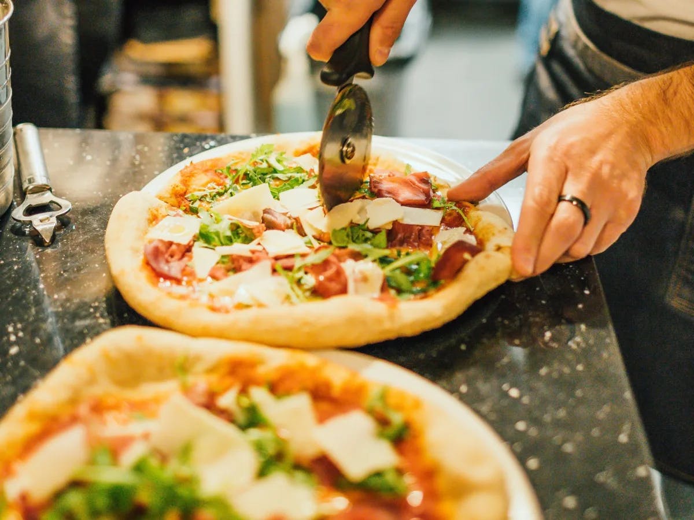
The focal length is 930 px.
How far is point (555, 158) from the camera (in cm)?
67.7
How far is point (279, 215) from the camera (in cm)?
72.8
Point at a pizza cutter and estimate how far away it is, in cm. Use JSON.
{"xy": [346, 122], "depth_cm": 71.7}
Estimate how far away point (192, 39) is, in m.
1.222
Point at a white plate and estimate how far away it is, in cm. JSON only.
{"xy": [378, 148], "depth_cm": 82.3}
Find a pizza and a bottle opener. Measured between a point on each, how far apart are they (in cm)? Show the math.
Pizza: at (302, 252), depth ~ 69.5 cm
Bottle opener: at (37, 186), depth ~ 76.0 cm
Gap in the image plane ~ 22.6 cm
Depth gap = 76.0 - 69.5 = 6.5 cm
Total distance = sqrt(gap in the image plane**2 + depth gap**2) = sqrt(22.6**2 + 6.5**2) = 23.5 cm
